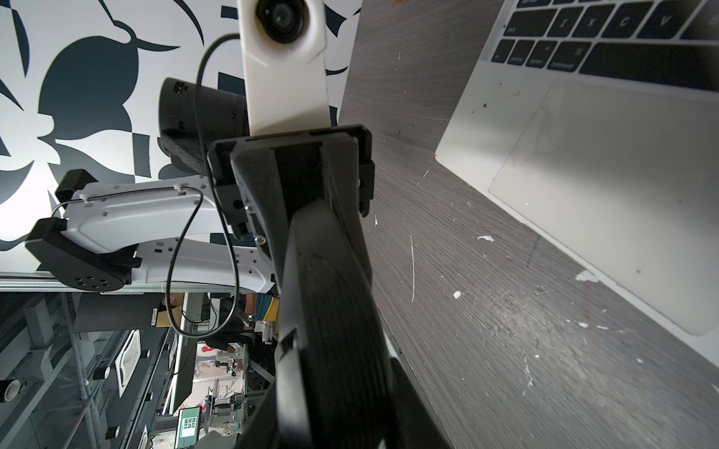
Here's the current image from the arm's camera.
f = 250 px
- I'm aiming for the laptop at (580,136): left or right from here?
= right
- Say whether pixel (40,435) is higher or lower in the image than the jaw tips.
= lower
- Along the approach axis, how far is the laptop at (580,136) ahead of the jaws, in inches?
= 4.3
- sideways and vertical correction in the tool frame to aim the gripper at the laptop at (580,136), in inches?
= right: 6.0, up: 2.5
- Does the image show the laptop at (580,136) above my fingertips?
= yes
